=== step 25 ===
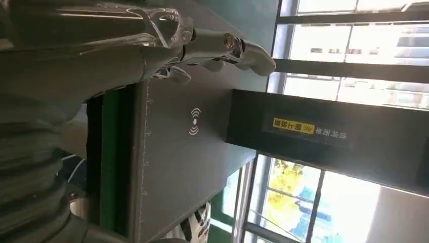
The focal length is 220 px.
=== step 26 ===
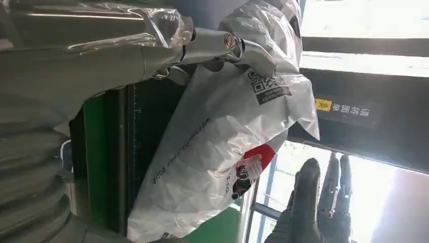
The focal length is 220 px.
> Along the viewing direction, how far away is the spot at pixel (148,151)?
Approx. 29.8 cm
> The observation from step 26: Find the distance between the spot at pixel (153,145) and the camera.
Approx. 30.5 cm
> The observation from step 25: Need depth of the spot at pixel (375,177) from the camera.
Approx. 40.2 cm
